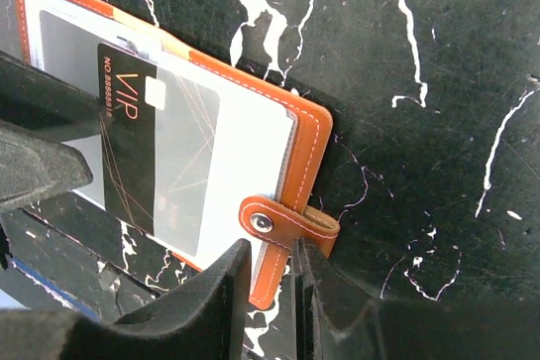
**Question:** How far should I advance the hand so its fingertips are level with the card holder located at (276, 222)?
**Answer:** ~0.7 centimeters

